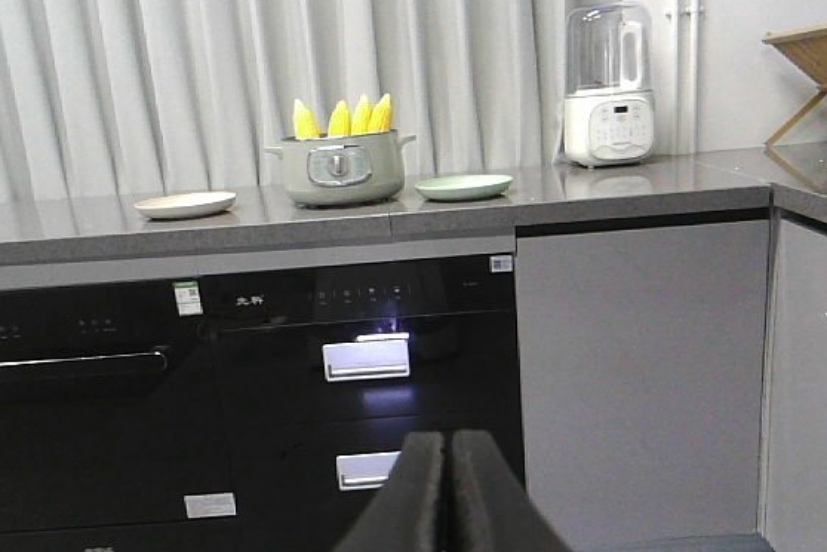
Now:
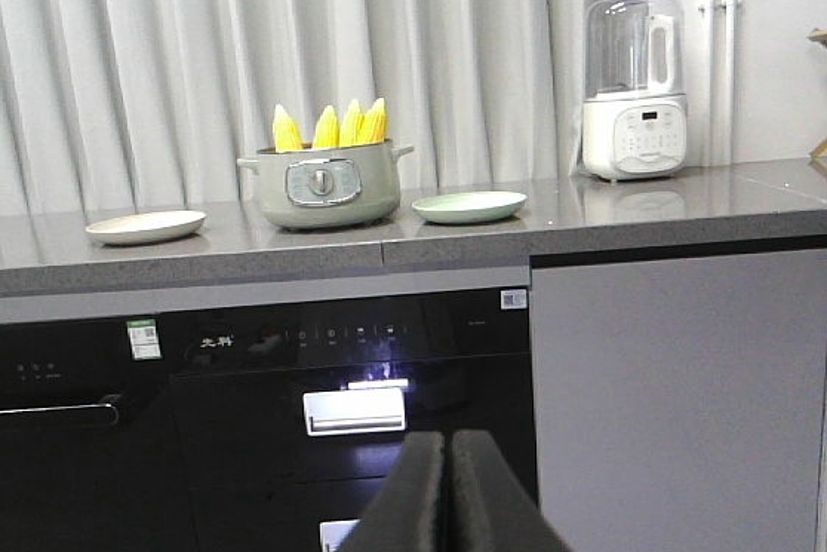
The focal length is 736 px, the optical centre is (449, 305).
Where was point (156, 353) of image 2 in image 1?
[198, 310]
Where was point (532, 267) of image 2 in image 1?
[517, 236]
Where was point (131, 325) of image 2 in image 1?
[177, 286]
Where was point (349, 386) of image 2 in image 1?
[360, 338]
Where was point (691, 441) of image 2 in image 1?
[652, 385]
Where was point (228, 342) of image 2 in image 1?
[260, 300]
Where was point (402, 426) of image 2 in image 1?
[406, 373]
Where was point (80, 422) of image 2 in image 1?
[133, 369]
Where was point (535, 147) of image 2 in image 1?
[522, 137]
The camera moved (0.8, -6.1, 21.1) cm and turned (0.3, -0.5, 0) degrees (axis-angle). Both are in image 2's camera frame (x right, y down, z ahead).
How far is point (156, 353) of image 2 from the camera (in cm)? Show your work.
Match in image 1: (198, 310)
Lens distortion: small
Without the rotation = (198, 310) rotated by (-0.3, 0.5, 0) degrees = (205, 314)
Shift in x = 205 - 156 = 49 px
Pixels from centre = 205 - 449 = -244 px
Depth = (focal length * move right - pixels from centre * move ahead) / shift = (736 * 0.8 - (-244) * 21.1) / 49 = (588.8 - (-5148.4)) / 49 = 5737.2 / 49 = 117.1 cm
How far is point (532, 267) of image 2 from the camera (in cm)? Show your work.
Match in image 1: (517, 236)
Lens distortion: small
Without the rotation = (517, 236) rotated by (-0.3, 0.5, 0) degrees = (523, 240)
Shift in y = 240 - 267 = -27 px
Pixels from centre = 240 - 305 = -65 px
Depth = (focal length * move down - pixels from centre * move ahead) / shift = (736 * (-6.1) - (-65) * 21.1) / (-27) = (-4489.6 - (-1371.5)) / (-27) = -3118.1 / (-27) = 115.5 cm
